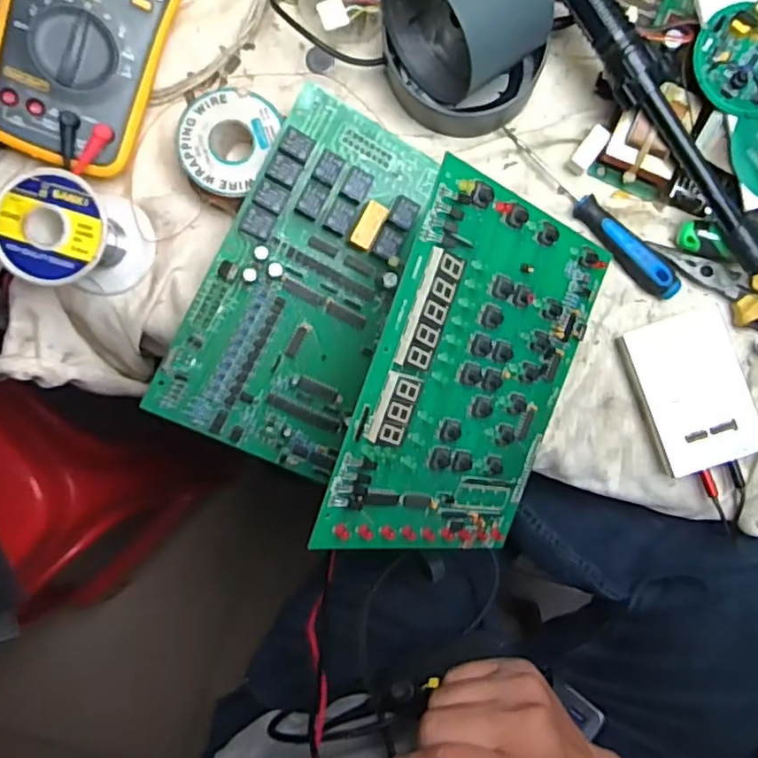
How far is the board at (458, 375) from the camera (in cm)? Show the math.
Edge pixels: (473, 166), (336, 550)
Physical size across the line of sight ~ 24.5 cm
Apparent size = sqrt((473 - 336)**2 + (550 - 166)**2) = 408 px
Focal length ~ 630 px
Distance from the camera = focal length * physical size / apparent size = 630 * 24.5 / 408 = 37.8 cm
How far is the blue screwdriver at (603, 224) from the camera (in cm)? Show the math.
Edge pixels: (503, 127), (673, 296)
Physical size across the line of sight ~ 16.7 cm
Apparent size = sqrt((673 - 503)**2 + (296 - 127)**2) = 240 px
Distance from the camera = focal length * physical size / apparent size = 630 * 16.7 / 240 = 43.8 cm
